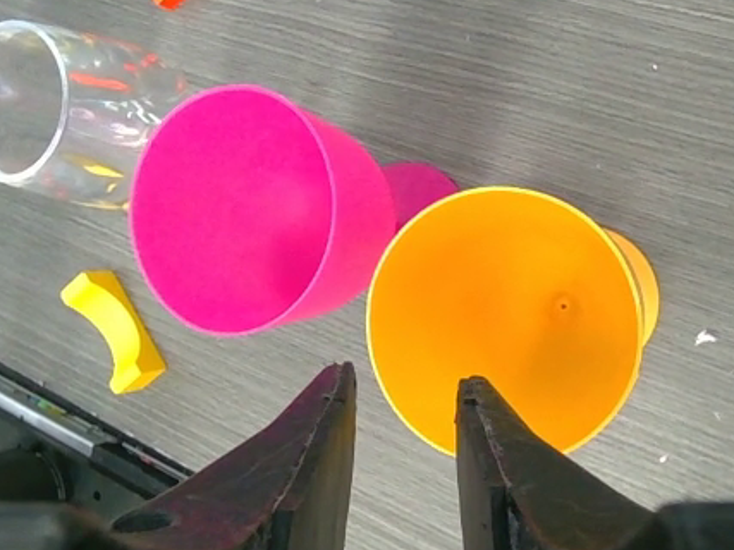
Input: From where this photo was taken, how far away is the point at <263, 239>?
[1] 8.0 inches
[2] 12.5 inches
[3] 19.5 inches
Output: [2]
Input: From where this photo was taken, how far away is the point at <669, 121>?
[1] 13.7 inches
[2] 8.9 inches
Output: [1]
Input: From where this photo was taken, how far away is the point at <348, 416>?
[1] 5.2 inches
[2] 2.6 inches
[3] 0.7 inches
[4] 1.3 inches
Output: [1]
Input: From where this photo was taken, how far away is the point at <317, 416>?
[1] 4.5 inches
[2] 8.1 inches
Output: [1]
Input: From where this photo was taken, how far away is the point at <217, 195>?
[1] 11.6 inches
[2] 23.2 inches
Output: [1]
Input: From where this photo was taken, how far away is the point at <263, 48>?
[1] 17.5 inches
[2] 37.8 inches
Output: [1]
